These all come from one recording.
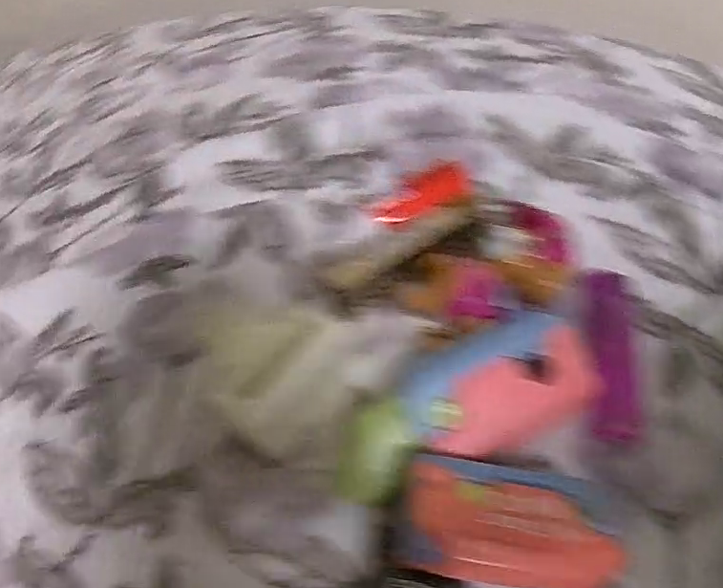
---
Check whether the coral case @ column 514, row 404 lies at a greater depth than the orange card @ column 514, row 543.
Yes
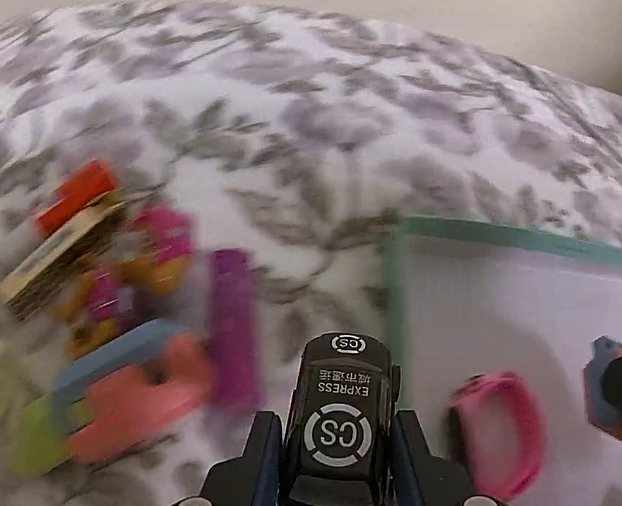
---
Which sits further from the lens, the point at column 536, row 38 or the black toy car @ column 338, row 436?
The point at column 536, row 38
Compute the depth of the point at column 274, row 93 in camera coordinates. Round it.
Around 29 centimetres
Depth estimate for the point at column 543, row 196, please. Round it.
Around 28 centimetres
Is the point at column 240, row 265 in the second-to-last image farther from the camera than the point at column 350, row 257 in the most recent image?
Yes
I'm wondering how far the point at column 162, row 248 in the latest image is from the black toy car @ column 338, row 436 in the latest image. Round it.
Around 12 centimetres
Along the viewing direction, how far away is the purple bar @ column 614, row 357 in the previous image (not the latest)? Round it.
Around 22 centimetres
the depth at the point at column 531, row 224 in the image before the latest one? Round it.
Around 23 centimetres
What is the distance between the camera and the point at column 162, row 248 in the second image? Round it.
Around 19 centimetres
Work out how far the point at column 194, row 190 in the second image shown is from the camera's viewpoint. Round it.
Around 25 centimetres
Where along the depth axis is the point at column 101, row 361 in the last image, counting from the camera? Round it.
Around 16 centimetres
